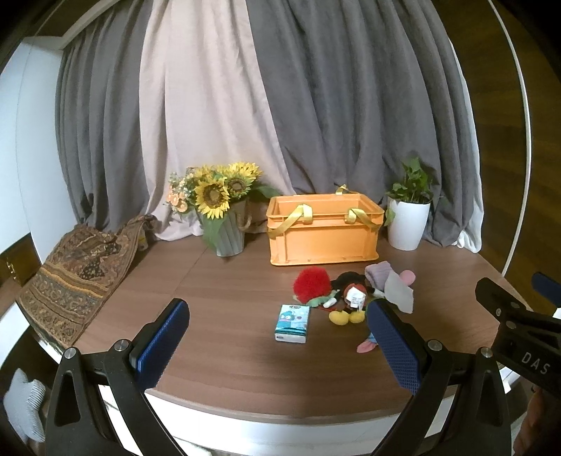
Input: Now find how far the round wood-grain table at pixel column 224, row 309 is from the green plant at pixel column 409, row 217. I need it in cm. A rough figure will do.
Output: approx. 53cm
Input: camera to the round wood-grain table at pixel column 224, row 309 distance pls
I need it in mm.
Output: approx. 425mm
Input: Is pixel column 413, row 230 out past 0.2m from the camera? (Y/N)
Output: Y
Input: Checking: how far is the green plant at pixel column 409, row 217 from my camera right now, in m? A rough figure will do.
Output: approx. 0.52m
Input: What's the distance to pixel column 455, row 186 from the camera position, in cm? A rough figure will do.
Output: approx. 47cm
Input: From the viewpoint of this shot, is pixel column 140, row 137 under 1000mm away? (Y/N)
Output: Y
